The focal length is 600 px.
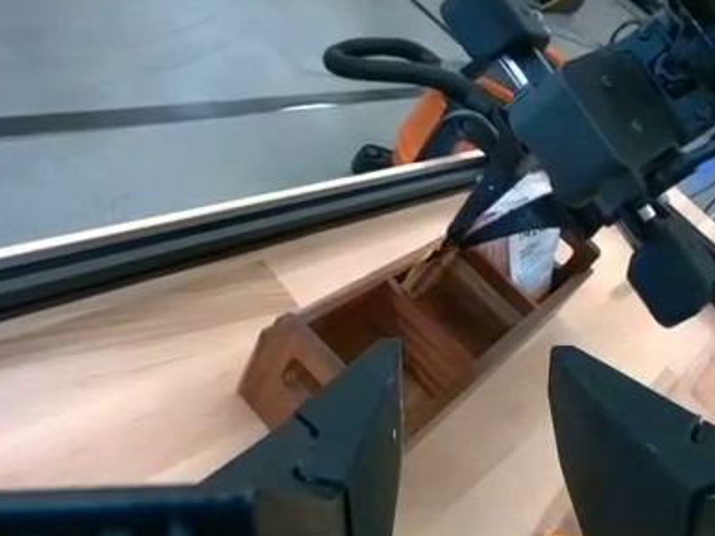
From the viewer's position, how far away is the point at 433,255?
357 mm

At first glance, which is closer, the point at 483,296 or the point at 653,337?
the point at 483,296

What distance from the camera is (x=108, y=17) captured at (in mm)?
2130

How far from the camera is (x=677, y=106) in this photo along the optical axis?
0.240 metres

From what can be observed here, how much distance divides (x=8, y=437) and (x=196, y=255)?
12.7cm

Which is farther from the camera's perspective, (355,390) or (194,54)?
(194,54)

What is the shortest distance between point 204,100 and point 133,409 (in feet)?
6.180

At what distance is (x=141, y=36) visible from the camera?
213.9 centimetres

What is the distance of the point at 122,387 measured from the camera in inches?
11.13

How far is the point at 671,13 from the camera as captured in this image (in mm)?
236

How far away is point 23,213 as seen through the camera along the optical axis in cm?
145.6

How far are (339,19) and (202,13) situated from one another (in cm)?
71.1

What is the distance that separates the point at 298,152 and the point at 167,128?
0.403 metres

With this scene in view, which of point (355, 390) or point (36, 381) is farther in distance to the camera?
point (36, 381)

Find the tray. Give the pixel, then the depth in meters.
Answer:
[388,326], 0.338 meters

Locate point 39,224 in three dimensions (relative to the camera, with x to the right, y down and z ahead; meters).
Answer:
(-0.716, -0.099, 1.452)

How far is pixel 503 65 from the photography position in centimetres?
30.4

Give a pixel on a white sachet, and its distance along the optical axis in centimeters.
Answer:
(534, 257), 38.4 centimeters

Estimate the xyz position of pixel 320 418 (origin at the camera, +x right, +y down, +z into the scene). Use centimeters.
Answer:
(-0.4, 1.9, 7.6)
